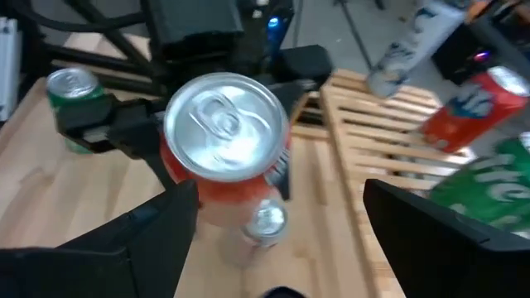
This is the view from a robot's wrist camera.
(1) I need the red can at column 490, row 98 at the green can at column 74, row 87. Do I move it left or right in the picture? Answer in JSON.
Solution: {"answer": "left"}
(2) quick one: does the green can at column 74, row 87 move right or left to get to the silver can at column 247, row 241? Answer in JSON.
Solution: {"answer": "right"}
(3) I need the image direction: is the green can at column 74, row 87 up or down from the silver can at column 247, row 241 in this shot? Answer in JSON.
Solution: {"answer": "up"}
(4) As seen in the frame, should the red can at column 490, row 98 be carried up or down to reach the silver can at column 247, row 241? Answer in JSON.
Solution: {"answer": "down"}
